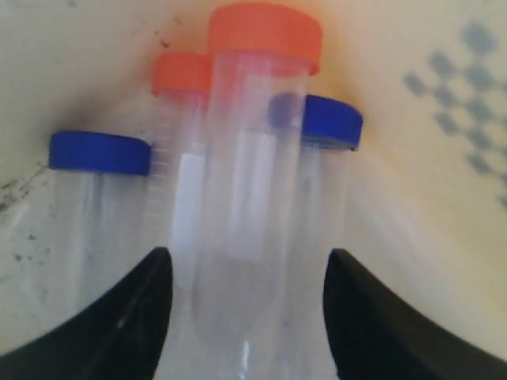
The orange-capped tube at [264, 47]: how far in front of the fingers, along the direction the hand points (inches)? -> ~0.6in
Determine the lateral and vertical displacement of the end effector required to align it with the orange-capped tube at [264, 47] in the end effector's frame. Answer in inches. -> 0.2in right and 2.6in up
